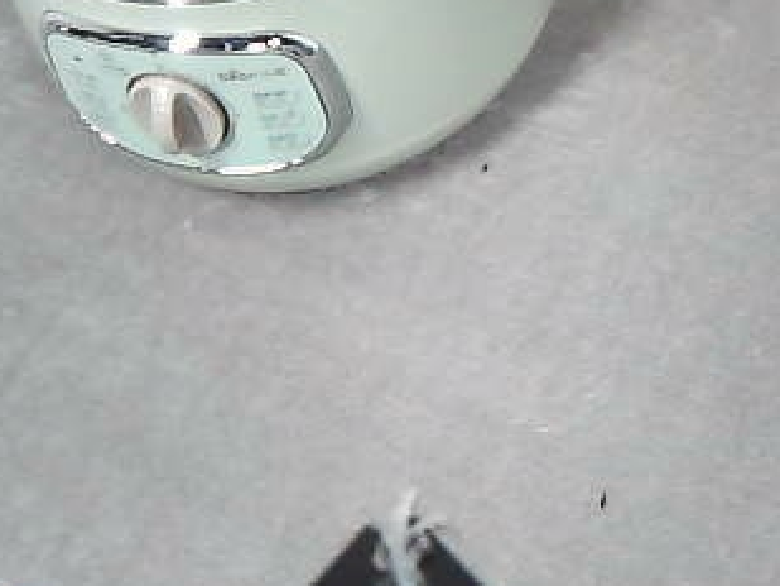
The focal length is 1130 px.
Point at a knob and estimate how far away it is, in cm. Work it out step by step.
Position in the image: (175, 109)
Opposite edges: (141, 76), (214, 150)
Apparent size = √((214 − 141)² + (150 − 76)²) = 104 px
Real size ≈ 3.9 cm
Distance from the camera = focal length × real size ÷ apparent size = 1130 × 3.9 ÷ 104 = 42.4 cm
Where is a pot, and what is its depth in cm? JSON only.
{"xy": [311, 71], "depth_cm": 42.6}
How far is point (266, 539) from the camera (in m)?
0.443
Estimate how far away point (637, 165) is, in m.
0.498
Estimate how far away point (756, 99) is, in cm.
50.5
